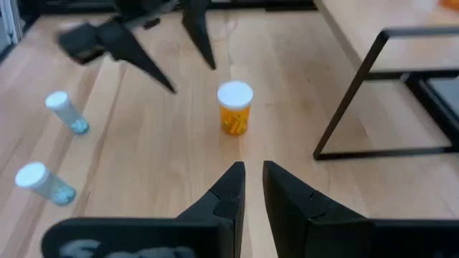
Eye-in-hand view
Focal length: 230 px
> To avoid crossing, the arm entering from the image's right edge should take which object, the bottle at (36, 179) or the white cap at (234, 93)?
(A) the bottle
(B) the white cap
(B)
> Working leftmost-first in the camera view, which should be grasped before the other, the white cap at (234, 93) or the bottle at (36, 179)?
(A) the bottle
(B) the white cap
(A)
